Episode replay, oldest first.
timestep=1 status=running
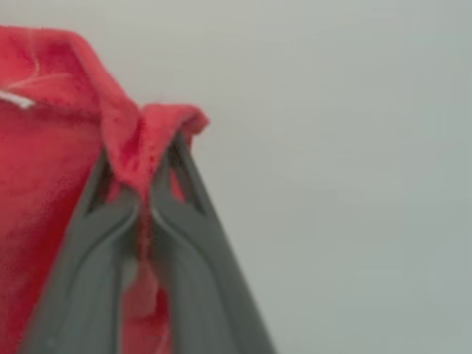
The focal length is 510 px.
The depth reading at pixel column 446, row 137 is 39.0cm.
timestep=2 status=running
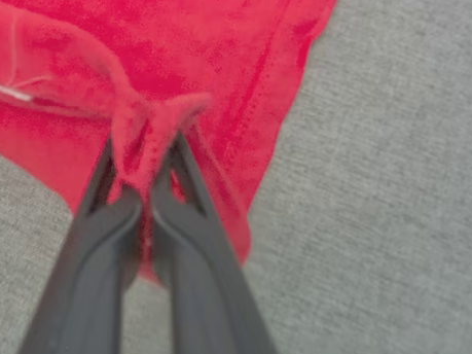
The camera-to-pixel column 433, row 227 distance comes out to 19.3cm.
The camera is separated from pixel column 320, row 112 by 19.3cm.
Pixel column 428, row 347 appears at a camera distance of 18.8cm.
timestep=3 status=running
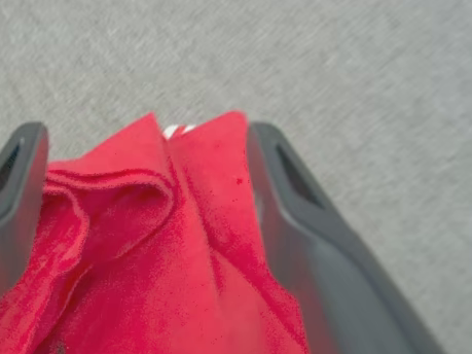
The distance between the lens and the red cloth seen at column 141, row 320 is 17.6cm.
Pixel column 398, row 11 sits 23.1cm from the camera.
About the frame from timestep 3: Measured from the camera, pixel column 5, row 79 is 22.6cm away.
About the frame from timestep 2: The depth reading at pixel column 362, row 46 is 19.9cm.
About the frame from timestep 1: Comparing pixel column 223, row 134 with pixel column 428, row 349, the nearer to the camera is pixel column 223, row 134.
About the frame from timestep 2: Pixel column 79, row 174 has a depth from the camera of 17.3cm.
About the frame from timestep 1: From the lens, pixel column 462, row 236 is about 42.8cm away.
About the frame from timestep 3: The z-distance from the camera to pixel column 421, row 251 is 19.5cm.
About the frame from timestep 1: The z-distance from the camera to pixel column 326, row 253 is 44.8cm.
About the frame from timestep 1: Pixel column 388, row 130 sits 39.1cm from the camera.
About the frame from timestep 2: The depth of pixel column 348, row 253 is 18.8cm.
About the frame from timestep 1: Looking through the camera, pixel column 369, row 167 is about 40.6cm away.
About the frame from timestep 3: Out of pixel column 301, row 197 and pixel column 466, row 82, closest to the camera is pixel column 301, row 197.
